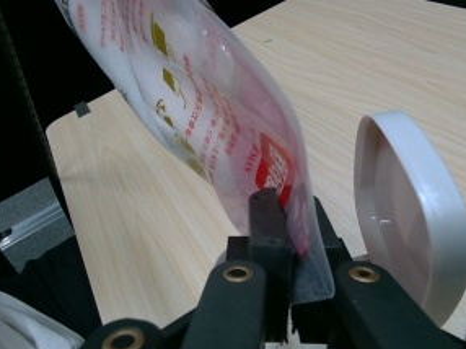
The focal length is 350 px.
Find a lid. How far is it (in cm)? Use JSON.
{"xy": [391, 196], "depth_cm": 15.5}
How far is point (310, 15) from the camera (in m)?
0.594
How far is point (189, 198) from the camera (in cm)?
38.2
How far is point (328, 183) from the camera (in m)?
0.348
